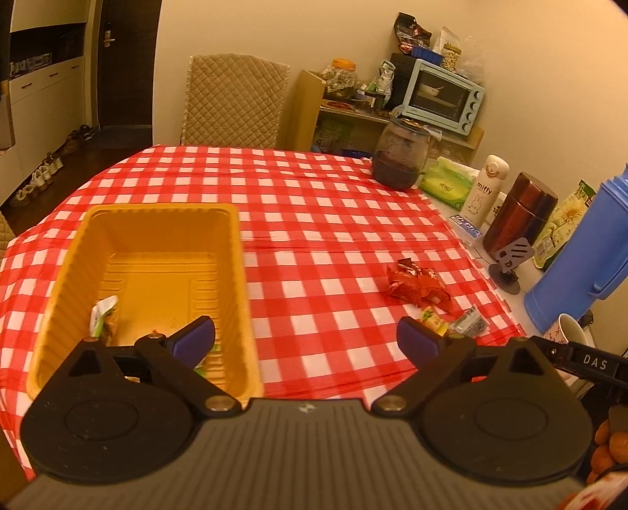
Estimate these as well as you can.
Give me the range from the camera to the point at column 269, row 376. Round it.
Answer: 28 cm.
which one closer to camera, the point at column 139, row 37 or the point at column 493, row 107?
Answer: The point at column 493, row 107.
I need to know which of the point at column 148, row 242 and the point at column 471, row 68 is farther from the camera.
Answer: The point at column 471, row 68.
Estimate depth: the yellow tray at column 240, row 251. Round it.
Answer: 32 cm.
What is the distance between the camera and the point at column 497, row 273? Round it.
Answer: 51 cm.
